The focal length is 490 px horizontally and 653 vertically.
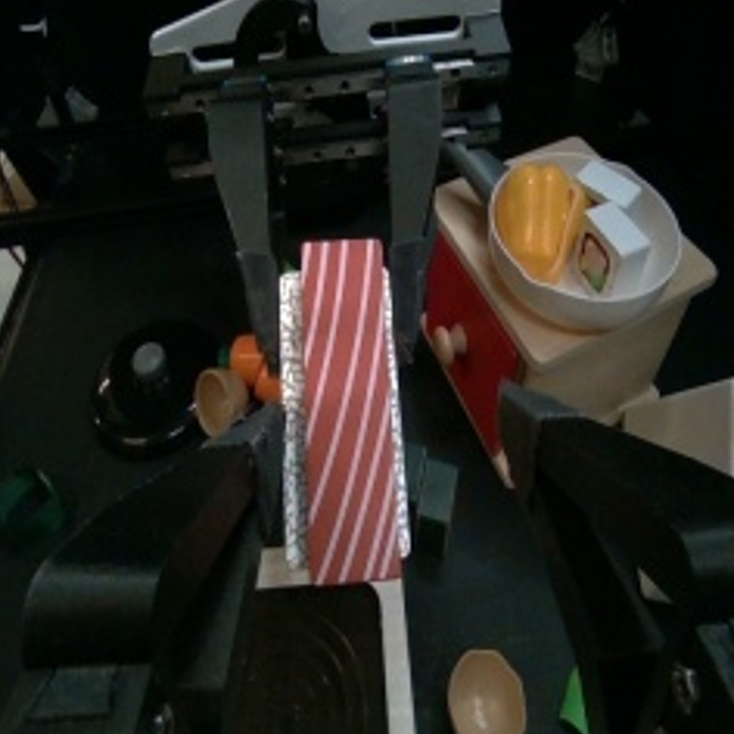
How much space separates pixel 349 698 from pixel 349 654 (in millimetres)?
18

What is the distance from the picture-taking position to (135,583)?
7.2 cm

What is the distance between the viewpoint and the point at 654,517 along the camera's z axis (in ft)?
0.259

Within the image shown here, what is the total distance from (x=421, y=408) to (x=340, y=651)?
0.176 meters

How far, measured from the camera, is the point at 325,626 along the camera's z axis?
30.1 cm

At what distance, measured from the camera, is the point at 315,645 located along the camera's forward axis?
0.295 m

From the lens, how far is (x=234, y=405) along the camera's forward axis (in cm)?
40.5

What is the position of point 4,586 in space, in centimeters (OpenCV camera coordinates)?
(-27.2, 12.3, 36.7)

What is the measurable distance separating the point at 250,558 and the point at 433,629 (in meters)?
0.238

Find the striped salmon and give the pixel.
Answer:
(349, 405)

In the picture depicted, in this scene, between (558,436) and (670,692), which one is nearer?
(670,692)

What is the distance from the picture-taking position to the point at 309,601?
30.9cm

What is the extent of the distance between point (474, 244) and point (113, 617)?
0.311m

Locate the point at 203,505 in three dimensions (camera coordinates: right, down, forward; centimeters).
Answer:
(-3.0, 1.9, 8.9)

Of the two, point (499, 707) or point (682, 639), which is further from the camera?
point (499, 707)

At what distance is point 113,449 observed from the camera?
1.401 feet

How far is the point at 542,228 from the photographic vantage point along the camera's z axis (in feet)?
0.983

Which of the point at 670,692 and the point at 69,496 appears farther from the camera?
the point at 69,496
